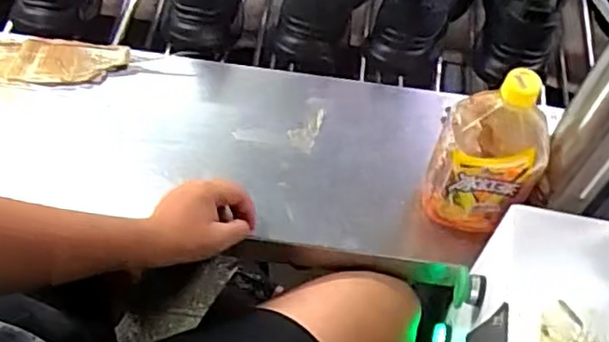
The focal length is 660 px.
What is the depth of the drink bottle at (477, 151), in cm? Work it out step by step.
Edges: (520, 68), (466, 234)
Physical size: about 16.9 cm
Size in pixels = sqrt((520 - 466)^2 + (234 - 68)^2) = 175 px
Depth = focal length * physical size / size in pixels = 660 * 16.9 / 175 = 63.7 cm
